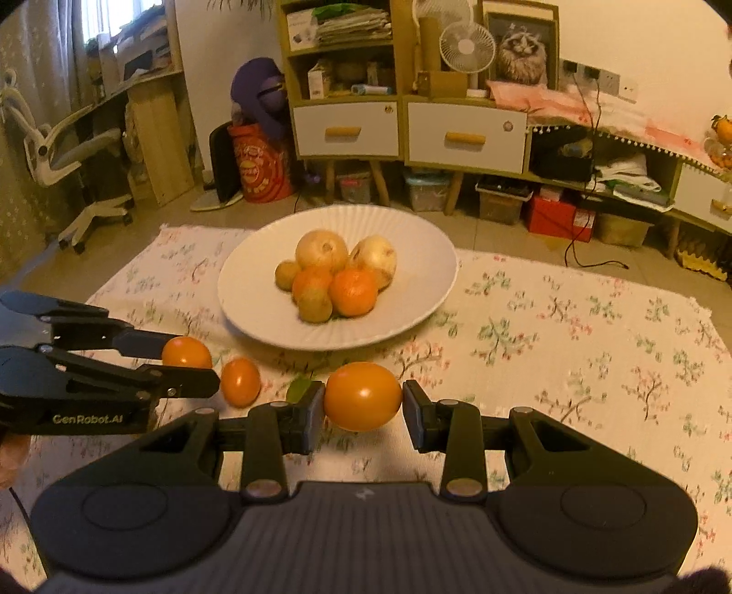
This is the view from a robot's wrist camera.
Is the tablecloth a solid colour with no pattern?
No, the tablecloth has a floral pattern.
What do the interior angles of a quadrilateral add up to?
360 degrees
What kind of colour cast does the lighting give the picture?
A warm, yellowish cast
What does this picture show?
Two black grippers hold orange fruits over a table with a floral cloth and a white bowl of fruit, in a room with drawers and shelves behind.
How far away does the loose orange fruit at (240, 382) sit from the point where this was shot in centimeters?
~22 centimetres.
